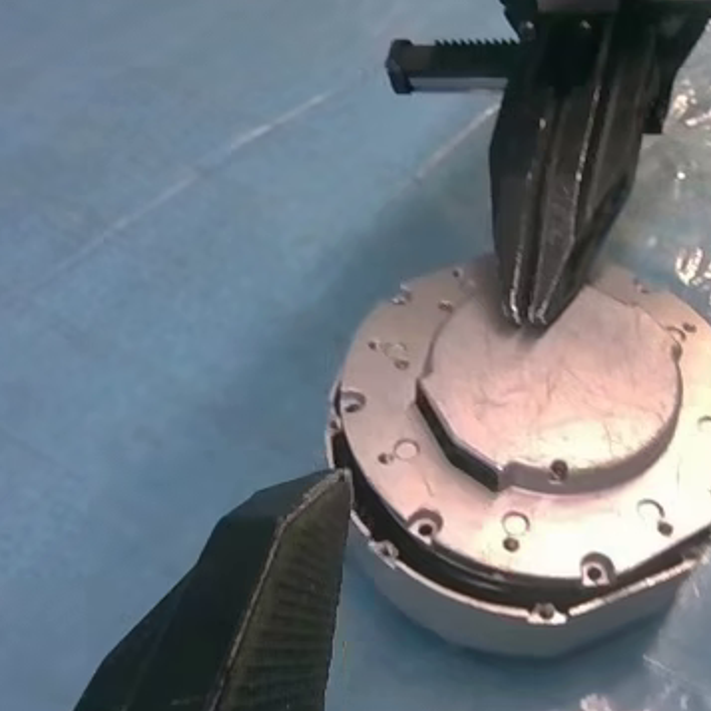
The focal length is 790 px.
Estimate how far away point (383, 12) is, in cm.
36.0
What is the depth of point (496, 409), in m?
0.161
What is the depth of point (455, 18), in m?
0.359
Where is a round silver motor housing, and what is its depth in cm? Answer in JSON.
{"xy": [546, 476], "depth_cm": 15.5}
